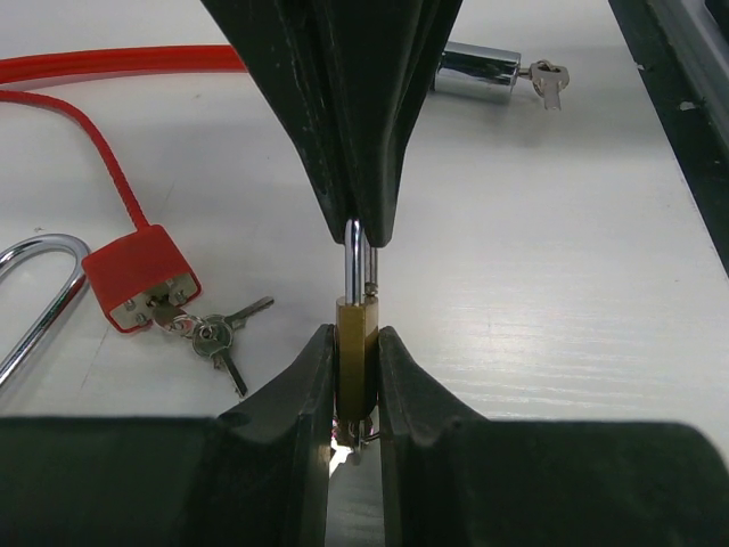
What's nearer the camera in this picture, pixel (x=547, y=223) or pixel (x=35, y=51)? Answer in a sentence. Pixel (x=547, y=223) is closest.
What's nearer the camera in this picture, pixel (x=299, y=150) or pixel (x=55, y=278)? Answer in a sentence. Pixel (x=299, y=150) is closest.
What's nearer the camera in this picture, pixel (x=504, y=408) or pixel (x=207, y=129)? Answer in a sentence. Pixel (x=504, y=408) is closest.
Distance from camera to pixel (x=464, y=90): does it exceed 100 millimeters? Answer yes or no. Yes.
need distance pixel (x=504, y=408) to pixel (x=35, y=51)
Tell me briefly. About 355 millimeters apart.
